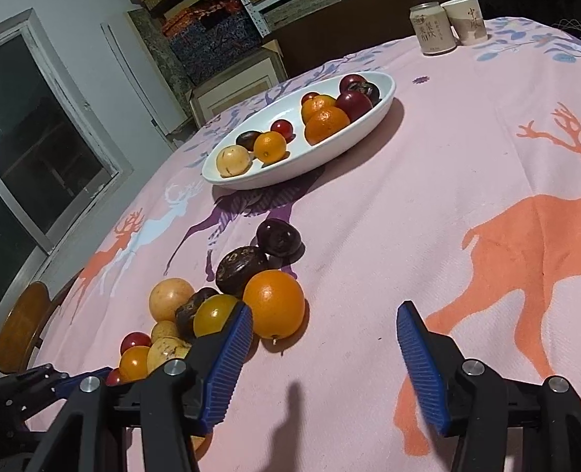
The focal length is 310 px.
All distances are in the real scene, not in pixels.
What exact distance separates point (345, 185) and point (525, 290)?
0.555ft

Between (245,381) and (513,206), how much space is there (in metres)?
0.189

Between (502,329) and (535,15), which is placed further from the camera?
(535,15)

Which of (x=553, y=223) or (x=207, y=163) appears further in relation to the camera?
(x=207, y=163)

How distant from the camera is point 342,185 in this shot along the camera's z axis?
255 millimetres

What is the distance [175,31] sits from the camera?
4.807 ft

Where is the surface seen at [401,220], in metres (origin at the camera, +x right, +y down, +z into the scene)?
(0.072, -0.010, 0.192)

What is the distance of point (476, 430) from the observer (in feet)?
0.159

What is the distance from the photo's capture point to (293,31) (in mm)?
1230

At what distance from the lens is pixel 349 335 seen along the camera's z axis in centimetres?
15.3

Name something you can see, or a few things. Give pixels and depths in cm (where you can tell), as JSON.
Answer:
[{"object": "paper cup", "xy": [468, 19], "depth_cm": 34.9}, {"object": "drink can", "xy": [432, 27], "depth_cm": 37.8}, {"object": "pink cloth", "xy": [498, 168], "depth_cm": 17.2}, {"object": "wooden chair", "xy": [22, 324]}]

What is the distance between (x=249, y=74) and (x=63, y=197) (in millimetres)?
1118

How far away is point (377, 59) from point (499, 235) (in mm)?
511

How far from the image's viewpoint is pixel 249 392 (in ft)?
0.520

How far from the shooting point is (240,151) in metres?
0.356

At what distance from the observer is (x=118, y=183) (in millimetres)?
1376

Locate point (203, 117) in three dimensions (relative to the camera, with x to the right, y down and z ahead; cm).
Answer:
(-51.8, -68.1, 164.9)

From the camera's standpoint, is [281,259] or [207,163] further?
[207,163]
